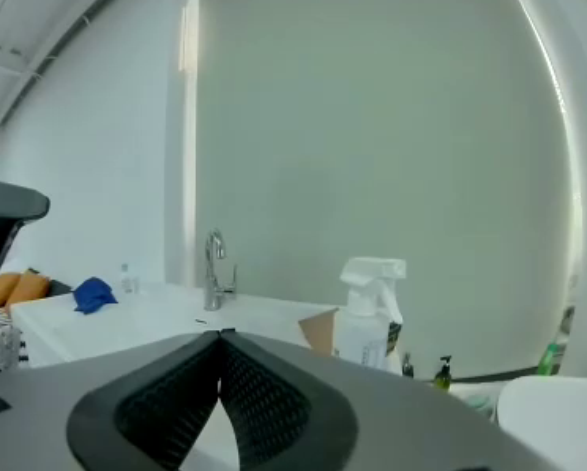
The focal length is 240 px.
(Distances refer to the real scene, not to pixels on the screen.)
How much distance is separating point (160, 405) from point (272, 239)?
2.785 ft

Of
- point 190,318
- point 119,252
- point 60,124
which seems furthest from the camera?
point 60,124

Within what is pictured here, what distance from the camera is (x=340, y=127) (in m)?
0.829

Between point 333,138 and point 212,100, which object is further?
point 212,100

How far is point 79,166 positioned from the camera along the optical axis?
3.237 feet

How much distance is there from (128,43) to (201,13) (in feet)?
1.517

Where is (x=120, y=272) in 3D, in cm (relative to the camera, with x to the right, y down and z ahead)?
(-65.9, 16.2, 75.2)

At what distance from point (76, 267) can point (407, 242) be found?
66.18 inches

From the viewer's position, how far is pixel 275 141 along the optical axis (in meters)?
0.881

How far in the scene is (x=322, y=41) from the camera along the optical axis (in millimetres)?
809

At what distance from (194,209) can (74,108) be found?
4.132ft

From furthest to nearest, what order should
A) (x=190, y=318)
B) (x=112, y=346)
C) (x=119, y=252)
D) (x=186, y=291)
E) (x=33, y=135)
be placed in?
(x=33, y=135) → (x=119, y=252) → (x=186, y=291) → (x=190, y=318) → (x=112, y=346)

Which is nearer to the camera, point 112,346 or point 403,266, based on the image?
point 403,266

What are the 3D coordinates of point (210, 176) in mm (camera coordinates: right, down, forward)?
(-352, -258, 955)

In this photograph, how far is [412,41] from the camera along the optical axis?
2.428 ft

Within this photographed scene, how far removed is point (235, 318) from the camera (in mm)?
668

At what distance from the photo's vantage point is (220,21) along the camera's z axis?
0.898 metres

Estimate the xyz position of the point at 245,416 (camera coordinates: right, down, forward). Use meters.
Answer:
(-0.016, 0.077, 0.087)

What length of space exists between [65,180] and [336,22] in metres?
1.787

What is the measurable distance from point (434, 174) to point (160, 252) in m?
1.045

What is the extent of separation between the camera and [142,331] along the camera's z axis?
0.552m

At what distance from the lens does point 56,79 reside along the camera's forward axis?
1.110m

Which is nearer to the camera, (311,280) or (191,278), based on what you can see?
(311,280)
